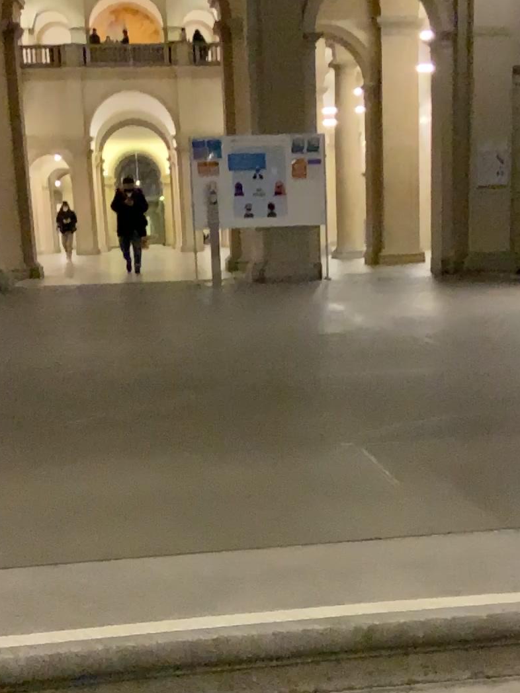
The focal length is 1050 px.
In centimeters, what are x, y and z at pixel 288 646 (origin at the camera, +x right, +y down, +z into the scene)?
(5, 52, 179)

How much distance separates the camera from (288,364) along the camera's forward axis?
4.91 meters

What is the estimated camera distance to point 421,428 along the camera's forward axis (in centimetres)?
342

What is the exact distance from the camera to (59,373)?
4.83 meters

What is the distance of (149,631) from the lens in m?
1.76

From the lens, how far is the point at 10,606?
187 cm

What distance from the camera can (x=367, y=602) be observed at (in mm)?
1832

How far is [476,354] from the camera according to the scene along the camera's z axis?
16.2ft

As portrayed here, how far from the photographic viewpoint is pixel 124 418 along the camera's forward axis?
379cm

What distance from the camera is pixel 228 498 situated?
259 centimetres
